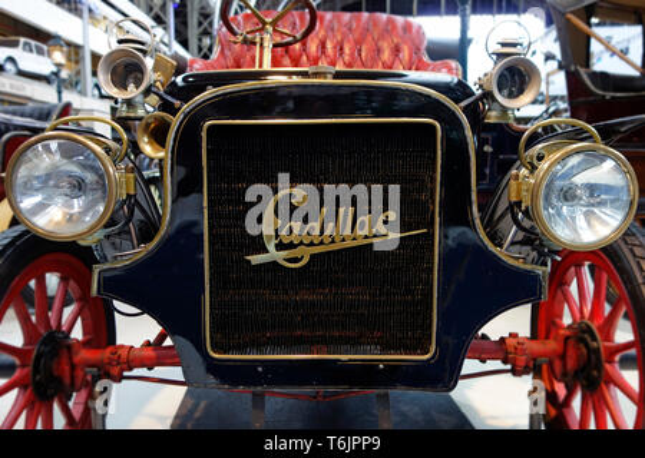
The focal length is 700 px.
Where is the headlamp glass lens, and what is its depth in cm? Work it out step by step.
Location: (59, 186)
Opposite edges: (22, 153), (96, 221)
Apparent size = √((96 − 22)² + (221 − 153)²) = 100 px
Actual size ≈ 19.6 cm
Depth = focal length × actual size / apparent size = 700 × 19.6 / 100 = 137.2 cm
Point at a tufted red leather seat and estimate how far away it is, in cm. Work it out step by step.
Location: (334, 43)
Opposite edges: (191, 60), (457, 63)
Apparent size = √((457 − 191)² + (63 − 60)²) = 266 px
Actual size ≈ 112.4 cm
Depth = focal length × actual size / apparent size = 700 × 112.4 / 266 = 295.8 cm
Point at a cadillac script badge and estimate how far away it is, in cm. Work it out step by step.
Location: (321, 221)
Opposite edges: (247, 223), (426, 229)
Apparent size = √((426 − 247)² + (229 − 223)²) = 179 px
Actual size ≈ 36.2 cm
Depth = focal length × actual size / apparent size = 700 × 36.2 / 179 = 141.6 cm
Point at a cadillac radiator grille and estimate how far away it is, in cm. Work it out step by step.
Location: (336, 265)
Opposite edges: (304, 357), (338, 122)
Apparent size = √((338 − 304)² + (357 − 122)²) = 237 px
Actual size ≈ 49.0 cm
Depth = focal length × actual size / apparent size = 700 × 49.0 / 237 = 144.7 cm
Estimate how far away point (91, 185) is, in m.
1.37
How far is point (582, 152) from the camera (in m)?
1.32
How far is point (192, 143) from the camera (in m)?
1.40
